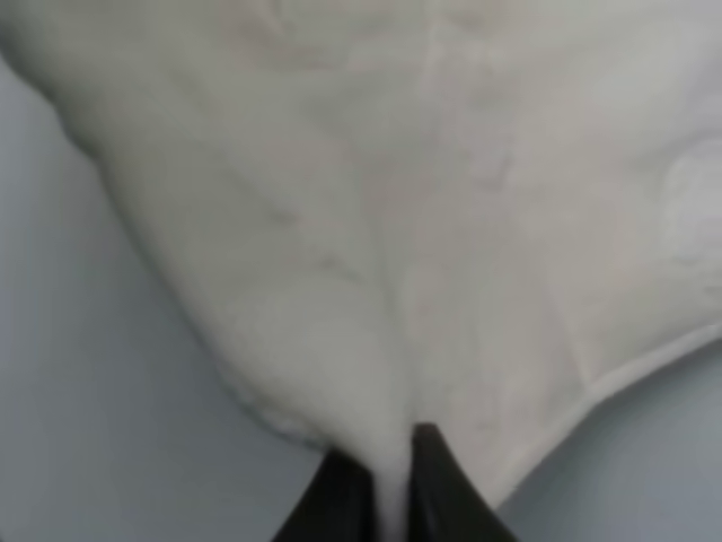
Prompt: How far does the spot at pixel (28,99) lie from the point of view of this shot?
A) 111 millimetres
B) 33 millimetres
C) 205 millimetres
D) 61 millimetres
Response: C

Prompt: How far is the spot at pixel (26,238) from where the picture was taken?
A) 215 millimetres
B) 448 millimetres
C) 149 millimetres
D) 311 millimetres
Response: A

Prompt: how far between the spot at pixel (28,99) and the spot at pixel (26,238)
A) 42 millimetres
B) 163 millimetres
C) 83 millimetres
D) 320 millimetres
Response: A

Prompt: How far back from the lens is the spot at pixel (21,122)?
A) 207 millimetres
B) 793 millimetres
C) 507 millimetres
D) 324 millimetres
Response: A

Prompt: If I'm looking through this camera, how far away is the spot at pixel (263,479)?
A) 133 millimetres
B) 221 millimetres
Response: B

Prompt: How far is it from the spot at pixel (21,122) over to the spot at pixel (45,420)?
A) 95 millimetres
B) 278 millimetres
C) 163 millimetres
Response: A

